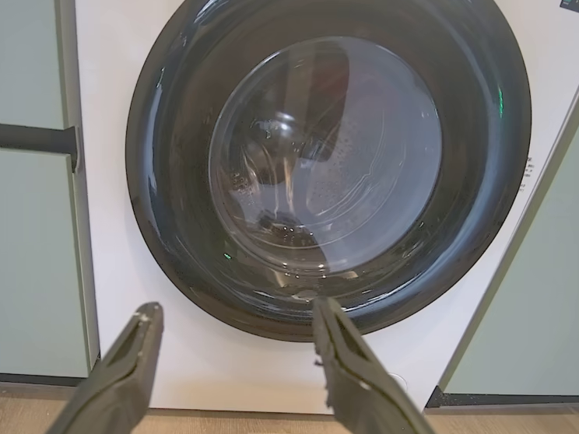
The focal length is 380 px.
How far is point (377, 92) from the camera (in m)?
0.454
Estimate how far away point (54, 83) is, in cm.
42.2
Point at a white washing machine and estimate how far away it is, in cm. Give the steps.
Pixel: (324, 127)
Opposite edges: (88, 203), (527, 203)
Size in the image = 527 - 88 = 439 px
Actual size: about 59.4 cm
Distance = focal length * actual size / size in the image = 380 * 59.4 / 439 = 51.4 cm
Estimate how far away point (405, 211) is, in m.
0.515
